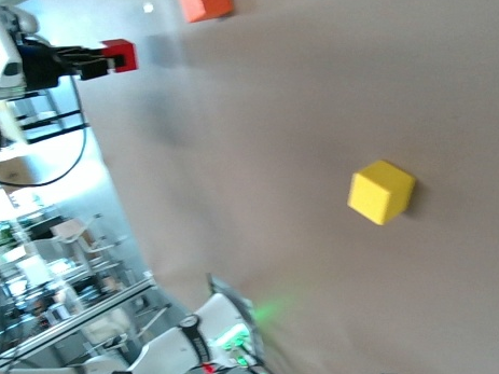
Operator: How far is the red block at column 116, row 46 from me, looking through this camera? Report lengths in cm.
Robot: 74.1 centimeters
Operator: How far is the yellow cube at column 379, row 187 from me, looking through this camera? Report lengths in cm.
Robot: 45.9 centimeters
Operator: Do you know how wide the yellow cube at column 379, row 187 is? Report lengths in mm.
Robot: 75 millimeters
